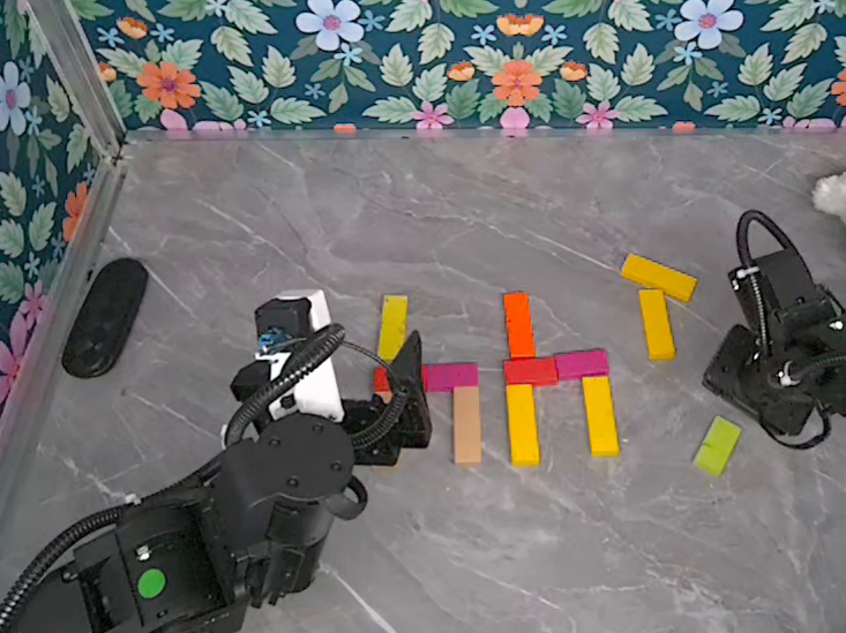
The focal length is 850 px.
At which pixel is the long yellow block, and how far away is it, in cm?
(395, 315), 102.6 cm
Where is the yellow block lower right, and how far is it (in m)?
(523, 408), 0.942 m
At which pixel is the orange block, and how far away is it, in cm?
(519, 317), 102.1 cm
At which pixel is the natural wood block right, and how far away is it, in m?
(469, 401), 0.954 m
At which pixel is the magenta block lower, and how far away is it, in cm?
(579, 364), 98.2 cm
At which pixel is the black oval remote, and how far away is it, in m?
(106, 319), 0.997 m
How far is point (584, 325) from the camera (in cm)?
102.7
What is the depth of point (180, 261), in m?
1.088
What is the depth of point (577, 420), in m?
0.950
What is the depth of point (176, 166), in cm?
120.2
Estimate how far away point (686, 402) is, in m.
0.965
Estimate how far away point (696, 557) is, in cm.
85.6
